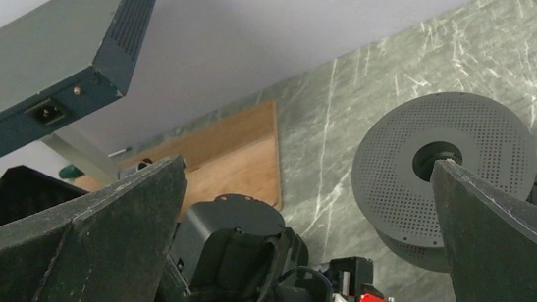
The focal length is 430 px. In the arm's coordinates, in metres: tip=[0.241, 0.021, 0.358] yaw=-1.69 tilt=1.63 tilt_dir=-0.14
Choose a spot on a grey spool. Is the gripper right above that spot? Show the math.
Grey spool: pixel (457, 125)
Spot straight below the gripper: below the picture
Gap right in the picture ≈ 0.046 m
Gap up in the picture ≈ 0.237 m
Picture right, in the arm's axes = (cos(yaw), sin(yaw)) = (cos(-1.69), sin(-1.69)) = (-0.119, -0.993)
Picture up, in the arm's axes = (-sin(yaw), cos(yaw)) = (0.993, -0.119)
Move = gap right × picture right + gap up × picture up = 0.046 × (-0.119, -0.993) + 0.237 × (0.993, -0.119) = (0.230, -0.074) m
Target = tip + move = (0.241, 0.021) + (0.230, -0.074) = (0.471, -0.053) m
Length of the move = √(0.230² + (-0.074)²) = 0.242 m
Lined up (within 0.02 m)? 0.242 ≥ 0.02, so no
